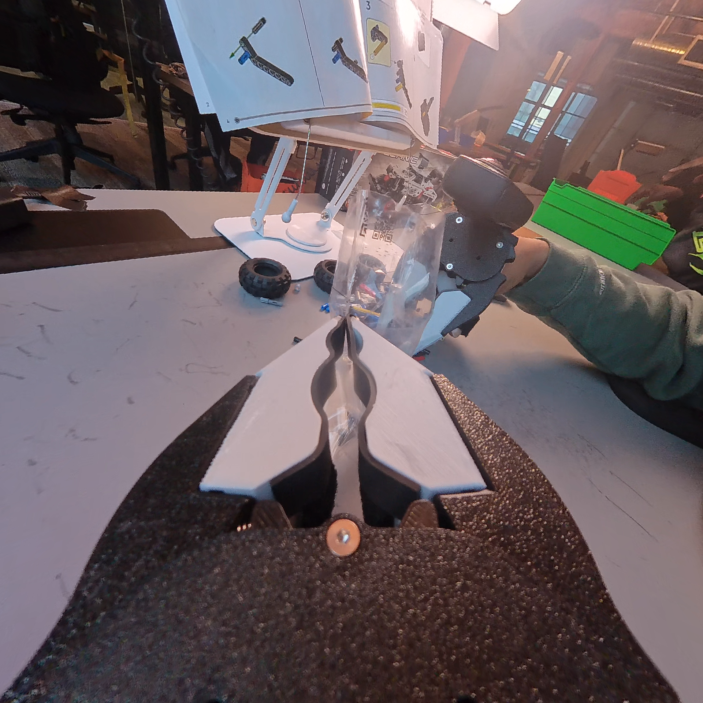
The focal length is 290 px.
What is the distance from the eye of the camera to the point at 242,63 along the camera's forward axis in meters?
0.225

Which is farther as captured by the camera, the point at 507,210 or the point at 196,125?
the point at 196,125

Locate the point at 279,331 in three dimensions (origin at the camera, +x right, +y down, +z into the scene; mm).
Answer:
(-72, -20, 297)

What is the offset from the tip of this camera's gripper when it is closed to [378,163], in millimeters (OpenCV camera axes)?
(53, -348, 416)

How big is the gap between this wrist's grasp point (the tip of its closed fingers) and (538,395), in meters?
0.299

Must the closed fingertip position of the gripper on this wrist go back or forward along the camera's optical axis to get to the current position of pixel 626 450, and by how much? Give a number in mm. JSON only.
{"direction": "forward", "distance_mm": 163}

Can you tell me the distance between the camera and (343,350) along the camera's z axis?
5.65 inches

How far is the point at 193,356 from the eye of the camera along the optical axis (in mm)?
245

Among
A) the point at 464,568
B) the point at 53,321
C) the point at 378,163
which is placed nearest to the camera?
the point at 464,568

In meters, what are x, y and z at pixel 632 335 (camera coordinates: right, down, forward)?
(0.317, -0.018, 0.333)

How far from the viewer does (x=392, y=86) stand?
0.326m

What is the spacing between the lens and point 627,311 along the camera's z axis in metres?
0.323

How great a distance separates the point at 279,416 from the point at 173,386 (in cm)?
18.0

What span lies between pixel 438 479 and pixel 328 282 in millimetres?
316

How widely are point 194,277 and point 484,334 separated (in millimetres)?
371

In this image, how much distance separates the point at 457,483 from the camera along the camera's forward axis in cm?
6.5

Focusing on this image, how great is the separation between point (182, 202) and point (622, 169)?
522.1cm

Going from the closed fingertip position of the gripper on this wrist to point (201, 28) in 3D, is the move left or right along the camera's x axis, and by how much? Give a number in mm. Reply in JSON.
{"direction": "left", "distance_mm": 106}

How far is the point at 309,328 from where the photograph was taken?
315 mm

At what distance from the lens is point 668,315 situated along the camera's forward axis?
0.322 metres

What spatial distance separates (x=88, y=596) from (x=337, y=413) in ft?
0.593

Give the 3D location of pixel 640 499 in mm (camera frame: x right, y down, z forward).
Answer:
(267, 136, 272)

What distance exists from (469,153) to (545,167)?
0.811 m

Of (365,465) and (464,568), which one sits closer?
(464,568)

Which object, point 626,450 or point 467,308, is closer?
point 467,308

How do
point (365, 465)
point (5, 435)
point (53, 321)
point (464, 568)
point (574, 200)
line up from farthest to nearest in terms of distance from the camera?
1. point (574, 200)
2. point (53, 321)
3. point (5, 435)
4. point (365, 465)
5. point (464, 568)

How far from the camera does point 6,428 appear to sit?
0.560 feet
